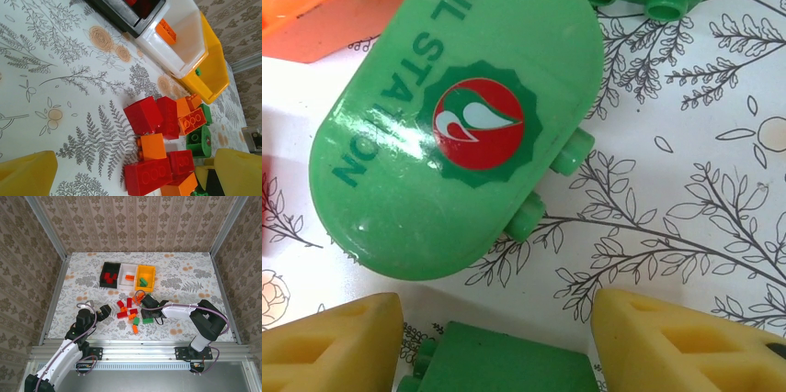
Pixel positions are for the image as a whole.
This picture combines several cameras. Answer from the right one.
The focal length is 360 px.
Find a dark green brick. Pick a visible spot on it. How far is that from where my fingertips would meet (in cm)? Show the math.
Where the fingertips would meet: at (499, 308), depth ≈ 9.3 cm
Dark green brick: at (501, 363), depth ≈ 8.4 cm
Ahead = object depth - fingertip depth = 8.4 - 9.3 = -0.9 cm
Right of the fingertips ≈ 0.0 cm
Down from the fingertips ≈ 1.0 cm
Distance = sqrt(ahead^2 + right^2 + down^2) = sqrt((-0.9)^2 + 0.0^2 + 1.0^2) = 1.3 cm
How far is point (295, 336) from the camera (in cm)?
7.0
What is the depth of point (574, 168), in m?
0.068
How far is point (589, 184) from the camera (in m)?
0.093
